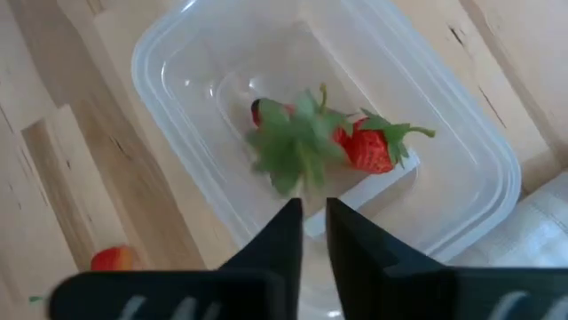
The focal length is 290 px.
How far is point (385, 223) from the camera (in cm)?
17.9
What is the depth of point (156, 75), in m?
0.15
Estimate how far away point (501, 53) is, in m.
0.17
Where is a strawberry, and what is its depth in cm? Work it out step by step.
Position in the image: (375, 149)
Endpoints: (379, 174), (394, 124)
Apparent size = sqrt((394 - 379)**2 + (174 - 124)**2) = 52 px
True size ~ 2.8 cm
Distance from the camera = focal length * true size / apparent size = 290 * 2.8 / 52 = 15.6 cm
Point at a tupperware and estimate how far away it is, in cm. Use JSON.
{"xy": [232, 52], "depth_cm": 19.4}
